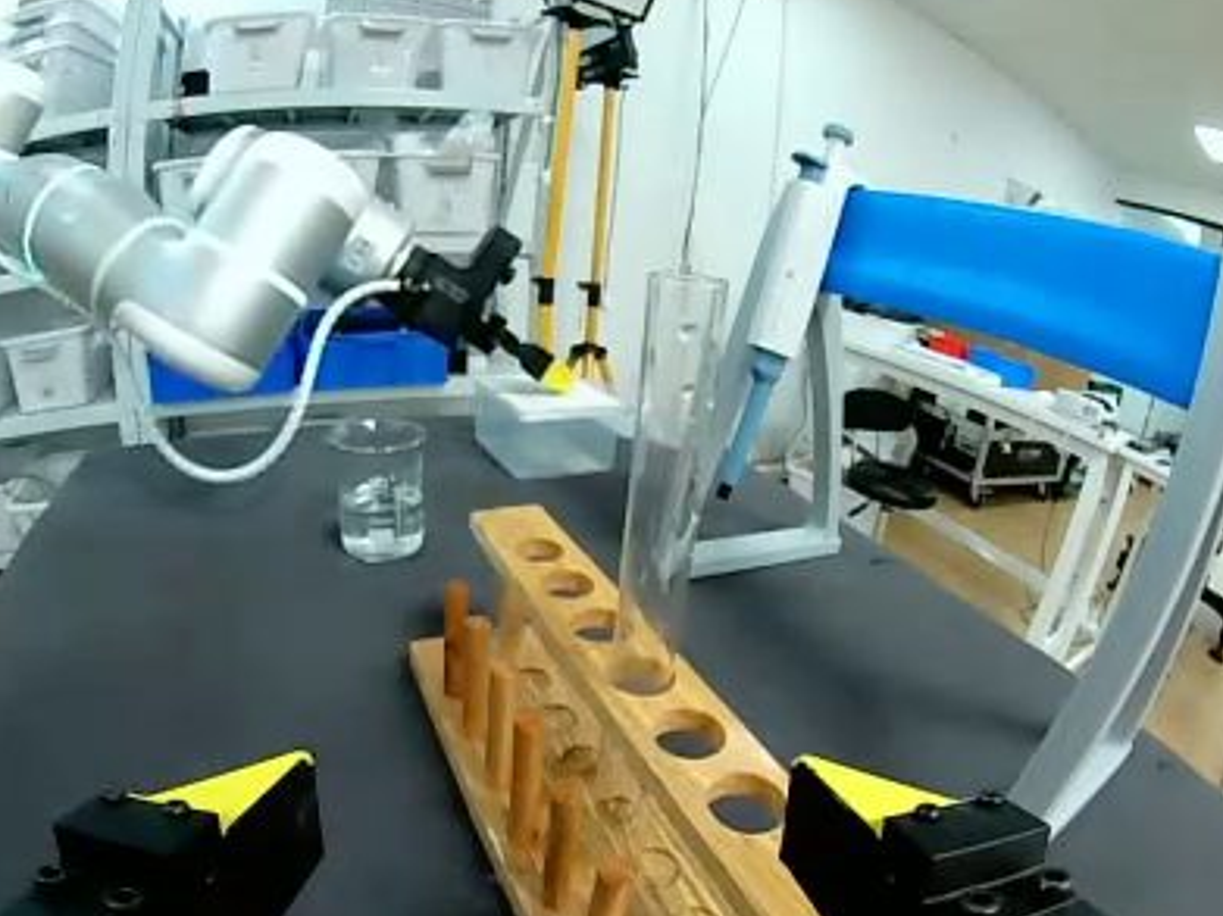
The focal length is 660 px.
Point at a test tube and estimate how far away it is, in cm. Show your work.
Pixel: (674, 461)
Edges: (628, 480), (709, 488)
Size in pixels = sqrt((709 - 628)^2 + (488 - 480)^2) = 81 px
True size ≈ 2.3 cm
Distance = focal length * true size / size in pixels = 660 * 2.3 / 81 = 18.7 cm
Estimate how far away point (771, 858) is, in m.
0.142
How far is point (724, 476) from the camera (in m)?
0.370
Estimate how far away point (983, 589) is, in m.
2.085
